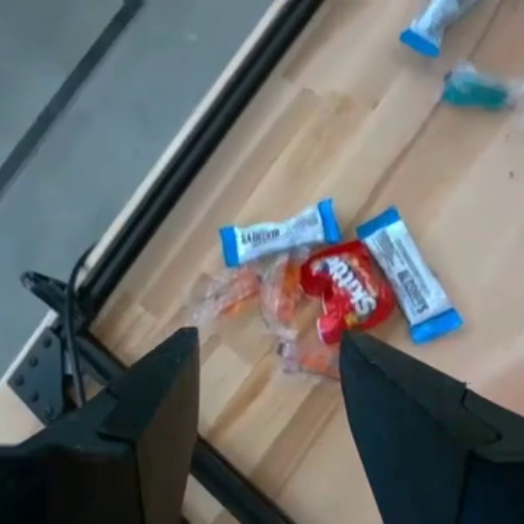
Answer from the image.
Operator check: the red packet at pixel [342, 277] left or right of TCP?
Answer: Right
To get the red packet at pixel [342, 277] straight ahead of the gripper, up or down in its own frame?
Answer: Down
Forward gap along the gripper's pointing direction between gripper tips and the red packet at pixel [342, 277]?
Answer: 20.8 centimetres
